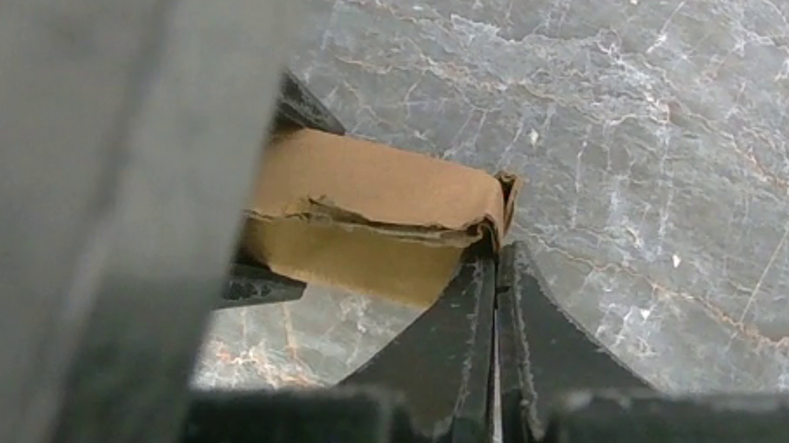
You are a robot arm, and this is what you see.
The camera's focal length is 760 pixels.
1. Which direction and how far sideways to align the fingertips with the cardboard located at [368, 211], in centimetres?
Something like 2 cm left.
